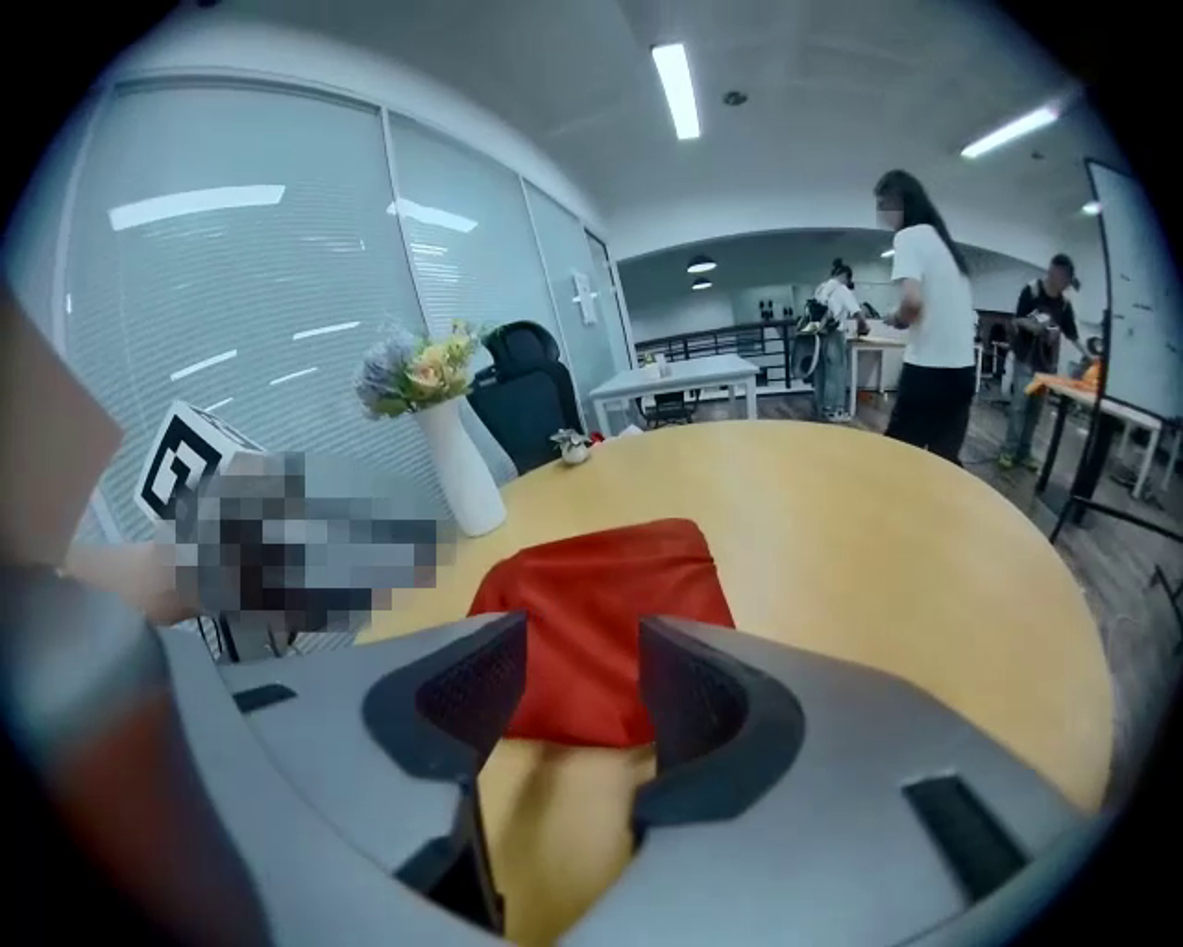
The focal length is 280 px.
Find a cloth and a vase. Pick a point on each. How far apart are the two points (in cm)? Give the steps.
Cloth: at (585, 592), depth ≈ 22.8 cm
Vase: at (470, 489), depth ≈ 45.9 cm
Difference across the image ≈ 21.1 cm
Depth difference = 45.9 - 22.8 = 23.1 cm
Straight-line distance = √(difference across the image² + depth difference²) = √(21.1² + 23.1²) = 31.3 cm
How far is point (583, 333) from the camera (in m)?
2.148
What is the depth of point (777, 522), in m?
0.319
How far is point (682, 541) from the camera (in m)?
0.252
